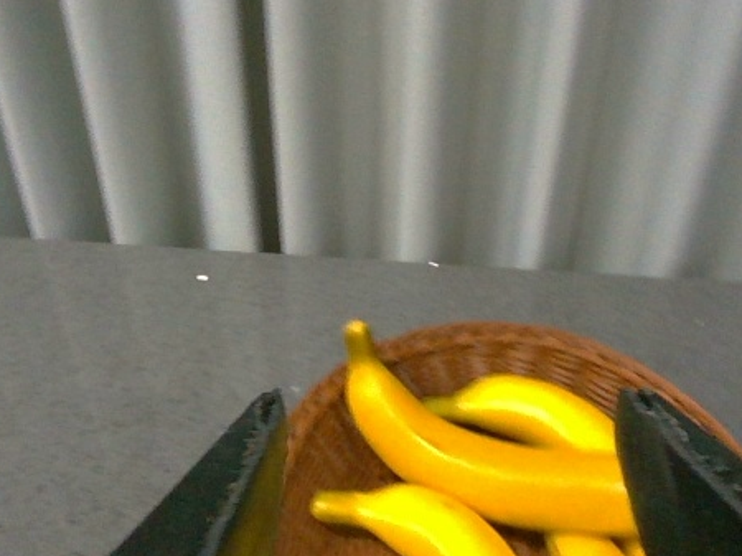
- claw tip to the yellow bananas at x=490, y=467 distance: 26.5 cm
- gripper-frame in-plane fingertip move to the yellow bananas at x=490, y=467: right by 5.2 cm, then down by 19.8 cm
